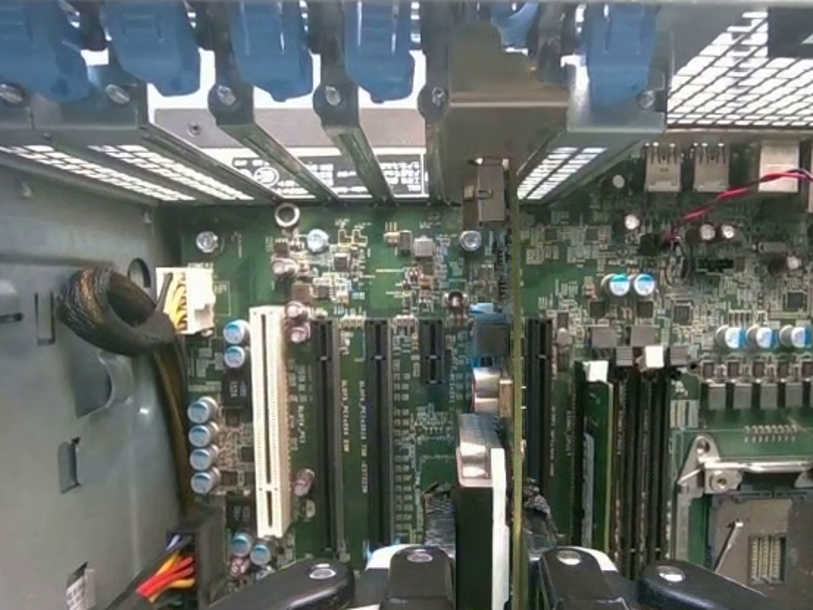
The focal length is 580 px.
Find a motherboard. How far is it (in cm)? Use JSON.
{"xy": [368, 284], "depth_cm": 22.2}
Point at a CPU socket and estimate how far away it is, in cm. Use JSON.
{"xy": [765, 524], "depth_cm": 23.3}
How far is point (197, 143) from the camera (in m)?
0.13
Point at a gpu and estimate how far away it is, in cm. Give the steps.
Location: (482, 518)
Opposite edges: (456, 541), (509, 540)
Apparent span = √((509 - 456)² + (541 - 540)²) = 53 px
True span ≈ 1.2 cm
Depth = focal length · true span / apparent span = 580 · 1.2 / 53 = 13.1 cm
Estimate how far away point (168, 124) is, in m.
0.12
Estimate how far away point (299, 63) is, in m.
0.10
